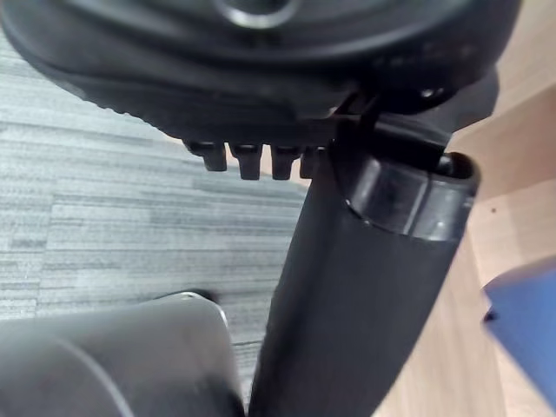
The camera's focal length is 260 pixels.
How far would I have to move to get from pixel (102,158) to pixel (141,259) in a straight line?
A: 0.46 metres
B: 0.22 metres
C: 0.98 metres
-> B: 0.22 metres
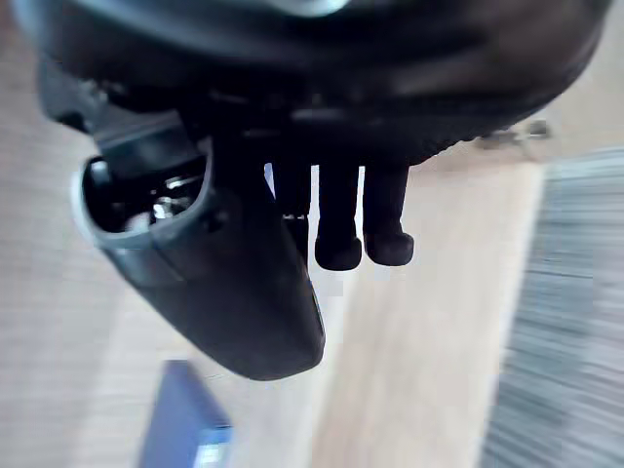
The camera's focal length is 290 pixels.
How far would I have to move to get from pixel (375,134) to pixel (71,168) in a straight line?
A: 0.50 metres
B: 0.91 metres
-> A: 0.50 metres
